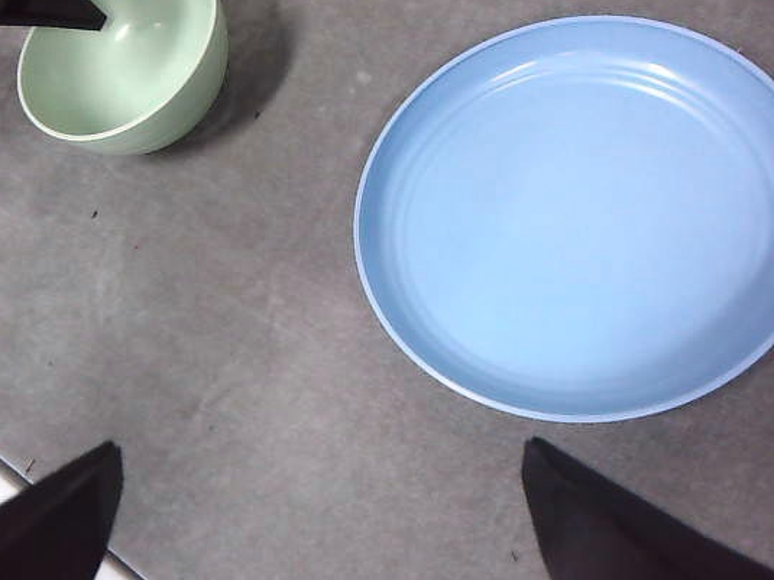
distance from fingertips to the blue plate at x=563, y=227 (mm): 233
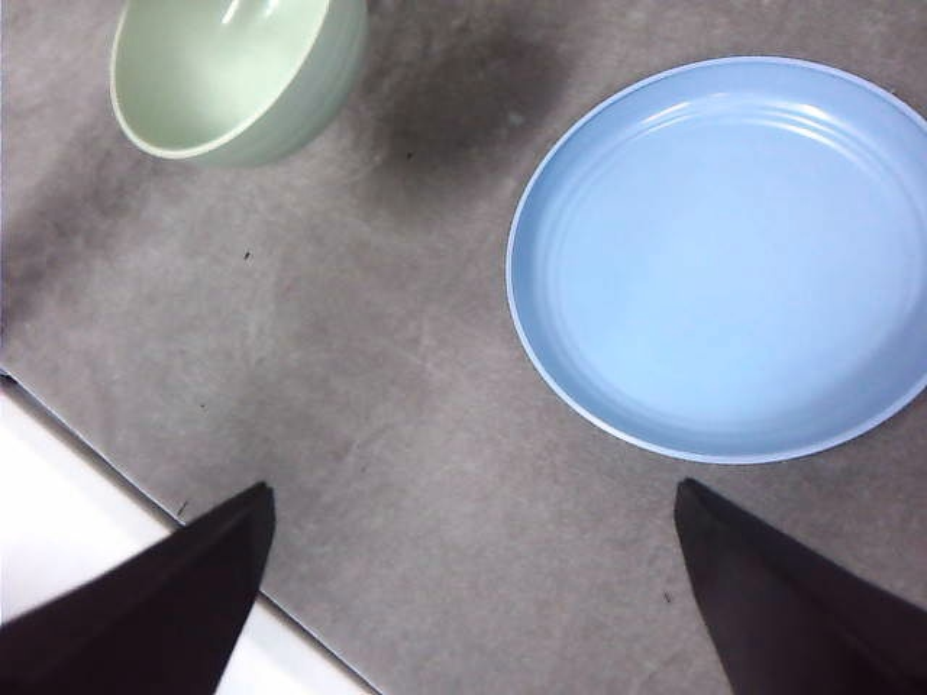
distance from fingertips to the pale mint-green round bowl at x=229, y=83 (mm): 296
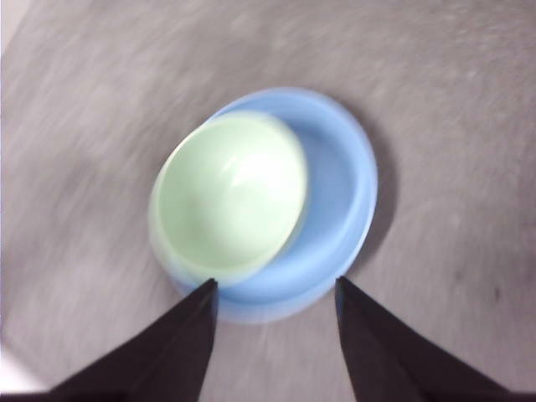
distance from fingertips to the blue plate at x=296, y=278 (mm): 182
